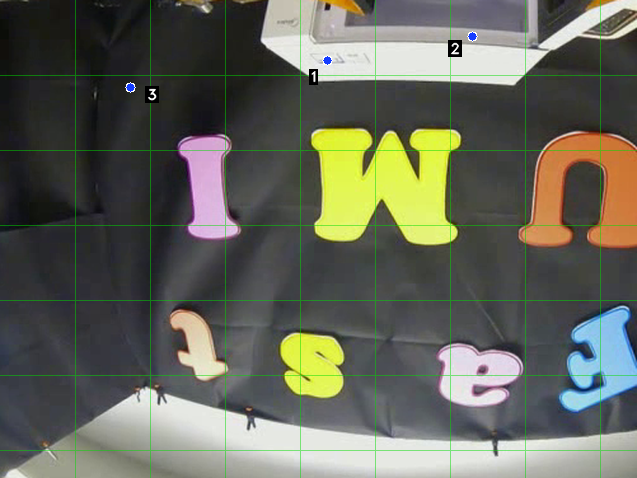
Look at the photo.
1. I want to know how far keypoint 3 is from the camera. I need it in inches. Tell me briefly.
About 41.7 in from the camera.
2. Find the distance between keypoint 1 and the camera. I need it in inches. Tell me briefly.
Roughly 23.6 in.
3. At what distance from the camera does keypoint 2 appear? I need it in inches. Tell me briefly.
Keypoint 2 sits about 17.8 in away.
